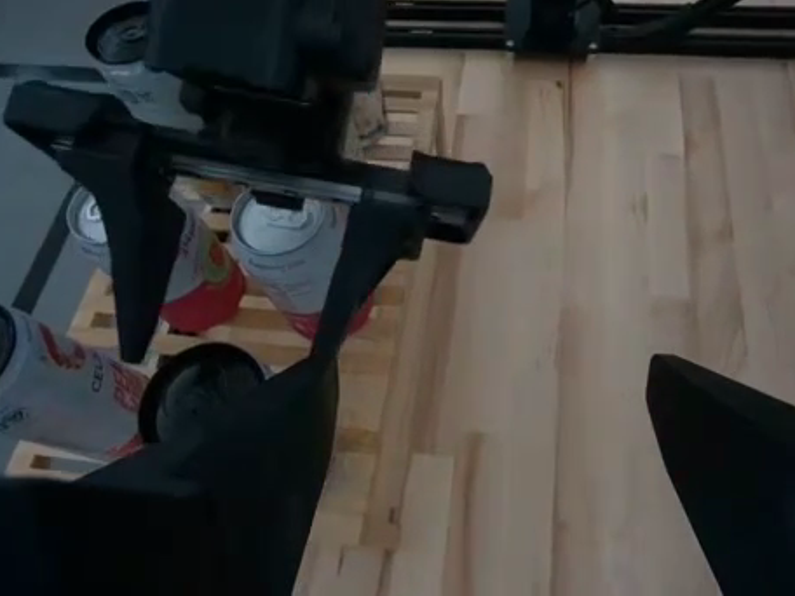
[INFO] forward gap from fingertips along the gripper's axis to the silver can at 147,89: 0.270 metres.
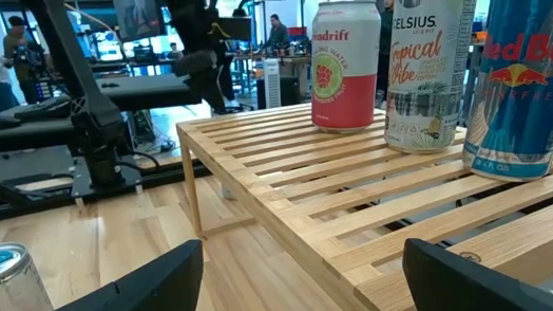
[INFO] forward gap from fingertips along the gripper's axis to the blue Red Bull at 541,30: 0.107 metres.
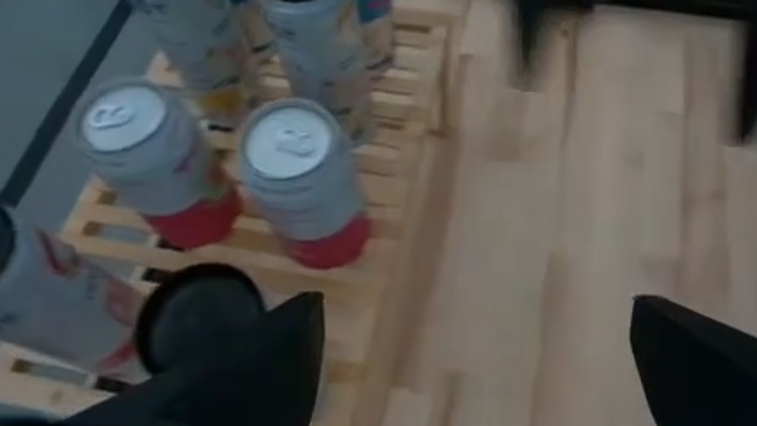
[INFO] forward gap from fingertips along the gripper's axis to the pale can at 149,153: 0.218 metres.
